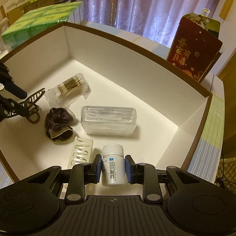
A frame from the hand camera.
I need to know: is the pill bottle located at (113,168) nearer the camera than the spot at pixel (216,82) is?
yes
Measure the spot at pixel (141,169) to the pill bottle located at (113,168), straight line.
33 mm
What's the 3D distance the spot at pixel (43,157) to the spot at pixel (171,101)?
252 mm
Find the depth of the spot at pixel (128,187).
202 mm
How much distance separates the camera from the spot at pixel (171,101)?
231 mm
What depth would a depth sensor at the camera report for the spot at pixel (112,41)?
216 mm
From where this photo was taken, how far away is the spot at pixel (43,157)?
208 mm
